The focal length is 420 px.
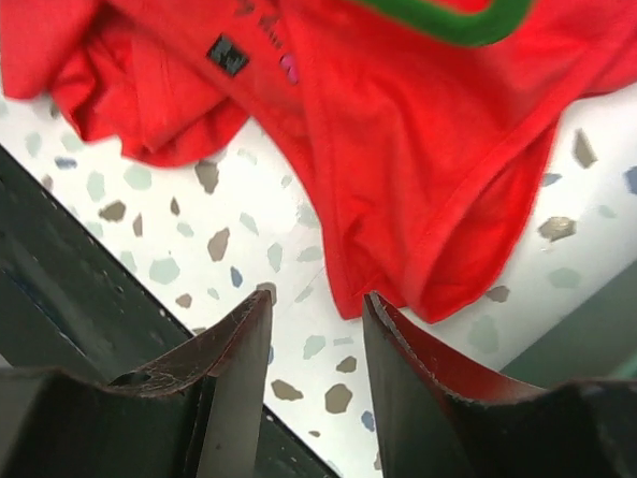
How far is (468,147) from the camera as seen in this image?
0.194 m

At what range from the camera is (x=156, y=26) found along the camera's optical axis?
0.651 feet

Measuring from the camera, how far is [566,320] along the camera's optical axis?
201 mm

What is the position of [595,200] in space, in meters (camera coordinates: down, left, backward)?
(-0.018, -0.131, -0.198)

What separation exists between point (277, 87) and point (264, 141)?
41 mm

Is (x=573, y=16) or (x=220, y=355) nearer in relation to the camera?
(x=220, y=355)

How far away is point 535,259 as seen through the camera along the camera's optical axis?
20.6 cm

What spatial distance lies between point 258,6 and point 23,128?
0.632 feet

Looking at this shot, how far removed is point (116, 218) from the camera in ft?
0.862

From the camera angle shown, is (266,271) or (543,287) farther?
(266,271)

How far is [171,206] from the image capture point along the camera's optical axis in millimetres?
253

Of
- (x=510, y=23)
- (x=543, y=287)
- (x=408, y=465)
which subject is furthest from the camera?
(x=543, y=287)

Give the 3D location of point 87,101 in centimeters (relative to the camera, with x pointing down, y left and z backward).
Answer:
(-8.2, 13.8, -25.2)

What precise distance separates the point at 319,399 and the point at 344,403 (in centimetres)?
1.4

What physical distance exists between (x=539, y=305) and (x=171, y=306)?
0.678ft

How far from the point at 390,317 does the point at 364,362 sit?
0.414 feet

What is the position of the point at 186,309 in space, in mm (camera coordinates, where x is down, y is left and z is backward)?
(43, 80, -256)

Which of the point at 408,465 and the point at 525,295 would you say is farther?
the point at 525,295

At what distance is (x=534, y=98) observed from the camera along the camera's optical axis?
18.2 centimetres

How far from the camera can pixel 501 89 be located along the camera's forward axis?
179mm

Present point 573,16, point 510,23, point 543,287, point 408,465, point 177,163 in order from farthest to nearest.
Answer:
1. point 177,163
2. point 543,287
3. point 573,16
4. point 510,23
5. point 408,465

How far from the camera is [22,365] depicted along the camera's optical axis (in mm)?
282

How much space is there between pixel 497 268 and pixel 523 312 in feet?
0.099
